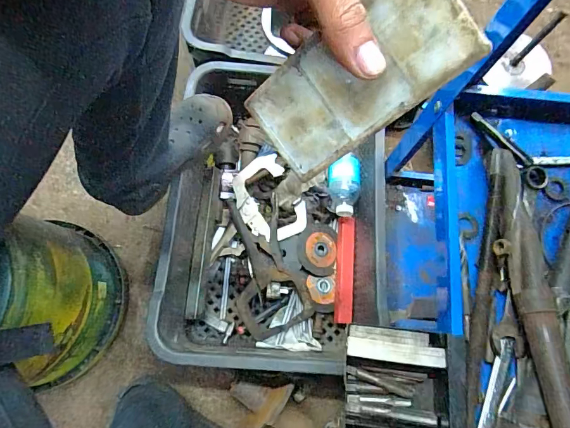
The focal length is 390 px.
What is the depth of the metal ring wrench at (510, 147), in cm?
48.8
